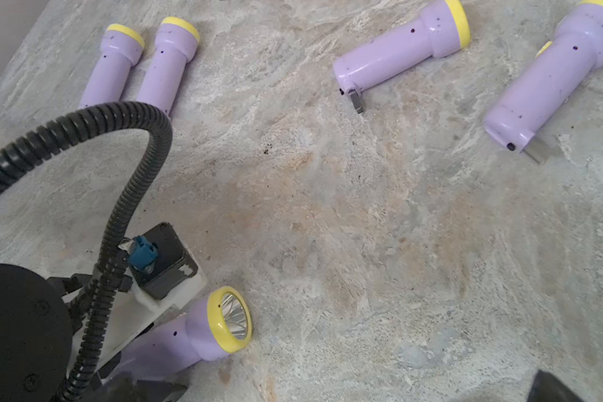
In this wrist-cam shot, is the flashlight at (433, 36) on the left or the right side of the fingers? Return JSON.
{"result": "right"}
How far in front of the tool tip does the flashlight at (433, 36) sit along the gripper's axis, ignoring sideways offset in centimetres? No need to be exact. Return JSON.
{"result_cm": 29}
